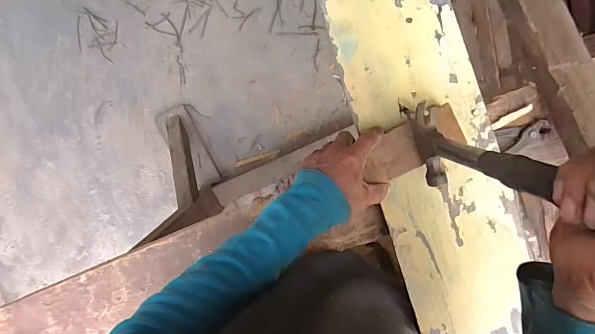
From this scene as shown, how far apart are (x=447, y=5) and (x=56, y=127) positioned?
1.274 metres

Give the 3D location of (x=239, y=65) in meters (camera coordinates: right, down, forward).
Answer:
(-0.193, -0.339, 1.239)

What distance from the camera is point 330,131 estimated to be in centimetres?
123.7

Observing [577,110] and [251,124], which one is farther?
[251,124]

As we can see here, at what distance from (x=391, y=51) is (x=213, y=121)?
2.740ft

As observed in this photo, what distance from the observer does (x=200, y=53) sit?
122.3cm

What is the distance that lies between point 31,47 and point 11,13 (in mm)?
118

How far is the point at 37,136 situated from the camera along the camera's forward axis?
4.107 ft

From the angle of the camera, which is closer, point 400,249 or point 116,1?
point 400,249

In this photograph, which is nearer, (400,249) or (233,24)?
(400,249)

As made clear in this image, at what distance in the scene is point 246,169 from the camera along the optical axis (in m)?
1.268

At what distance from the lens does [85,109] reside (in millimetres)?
1241

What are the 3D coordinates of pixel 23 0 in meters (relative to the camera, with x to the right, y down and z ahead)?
(-0.863, -0.525, 1.174)

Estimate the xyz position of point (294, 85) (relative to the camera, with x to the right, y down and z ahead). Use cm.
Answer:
(-0.9, -27.3, 124.9)

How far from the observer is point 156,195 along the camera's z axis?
1287mm

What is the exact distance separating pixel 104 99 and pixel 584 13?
1285 millimetres

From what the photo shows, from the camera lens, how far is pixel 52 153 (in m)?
1.279

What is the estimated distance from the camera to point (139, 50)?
1.202m

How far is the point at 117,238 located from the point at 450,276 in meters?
1.159

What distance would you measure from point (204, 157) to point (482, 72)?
2.893ft

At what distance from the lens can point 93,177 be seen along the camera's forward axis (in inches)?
50.55
